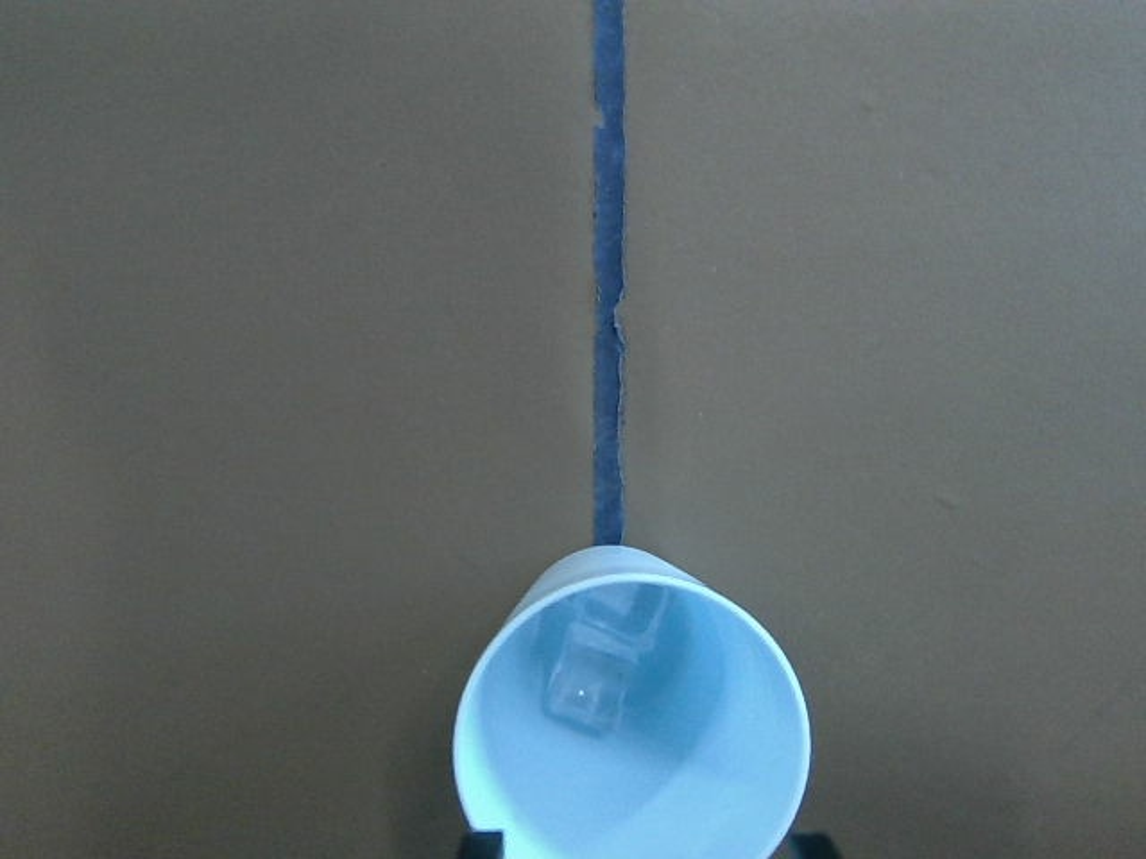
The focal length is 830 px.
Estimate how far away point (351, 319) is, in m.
0.254
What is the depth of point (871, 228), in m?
0.254
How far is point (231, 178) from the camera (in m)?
0.250
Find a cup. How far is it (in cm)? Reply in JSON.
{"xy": [631, 725], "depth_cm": 25.1}
